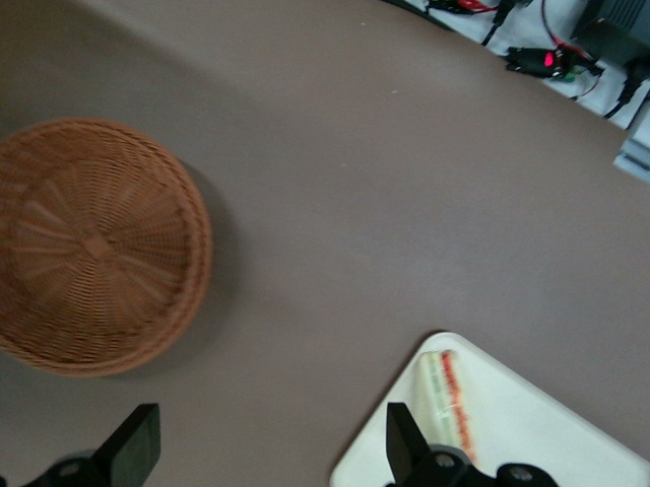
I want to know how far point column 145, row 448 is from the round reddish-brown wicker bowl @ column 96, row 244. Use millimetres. 415mm
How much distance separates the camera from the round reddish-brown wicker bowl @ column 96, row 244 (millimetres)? 475mm
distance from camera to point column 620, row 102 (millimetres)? 496mm
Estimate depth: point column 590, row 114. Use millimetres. 502mm
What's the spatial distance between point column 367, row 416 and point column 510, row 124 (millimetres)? 417mm
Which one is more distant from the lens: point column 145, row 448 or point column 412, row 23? Point column 412, row 23
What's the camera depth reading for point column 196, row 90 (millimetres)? 487mm
